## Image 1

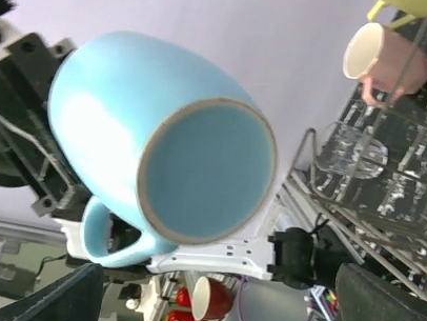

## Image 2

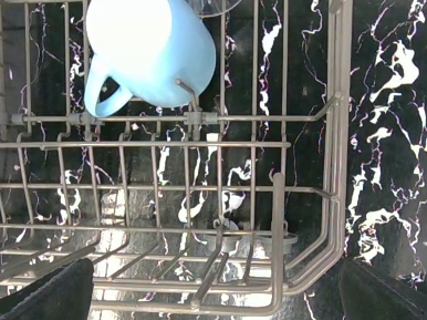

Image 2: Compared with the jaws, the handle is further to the left in the image.
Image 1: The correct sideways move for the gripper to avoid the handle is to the right.
